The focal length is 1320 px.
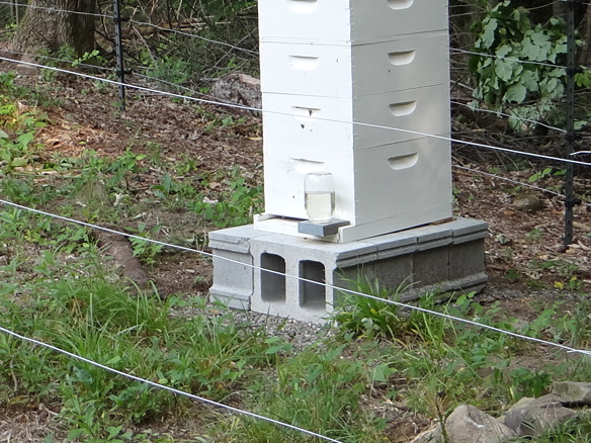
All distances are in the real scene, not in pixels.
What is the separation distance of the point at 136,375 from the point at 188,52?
244 inches

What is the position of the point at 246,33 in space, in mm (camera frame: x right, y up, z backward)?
(-389, 1498, -10452)

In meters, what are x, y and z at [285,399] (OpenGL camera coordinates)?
(-0.03, -0.55, -4.21)

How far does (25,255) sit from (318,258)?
1.53 m

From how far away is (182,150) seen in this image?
8.19 metres

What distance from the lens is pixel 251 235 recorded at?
17.2 feet

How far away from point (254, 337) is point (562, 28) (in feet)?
12.3

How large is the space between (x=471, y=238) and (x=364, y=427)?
1.63 meters

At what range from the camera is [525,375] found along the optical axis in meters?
4.19

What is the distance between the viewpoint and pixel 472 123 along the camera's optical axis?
27.8 feet

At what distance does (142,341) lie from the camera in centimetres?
489

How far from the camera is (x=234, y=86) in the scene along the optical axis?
9.54 meters

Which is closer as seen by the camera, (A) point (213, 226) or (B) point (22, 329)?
(B) point (22, 329)

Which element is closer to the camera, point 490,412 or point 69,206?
point 490,412

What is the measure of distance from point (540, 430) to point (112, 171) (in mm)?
3981

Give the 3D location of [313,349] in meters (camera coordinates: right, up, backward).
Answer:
(0.07, -0.45, -4.71)

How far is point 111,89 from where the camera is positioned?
32.5ft

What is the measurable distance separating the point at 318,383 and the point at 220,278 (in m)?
1.26

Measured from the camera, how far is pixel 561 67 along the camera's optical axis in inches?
298

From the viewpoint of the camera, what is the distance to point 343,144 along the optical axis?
5043mm

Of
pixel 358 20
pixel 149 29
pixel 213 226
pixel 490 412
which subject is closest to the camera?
pixel 490 412

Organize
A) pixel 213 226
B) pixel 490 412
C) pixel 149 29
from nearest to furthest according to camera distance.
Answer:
1. pixel 490 412
2. pixel 213 226
3. pixel 149 29
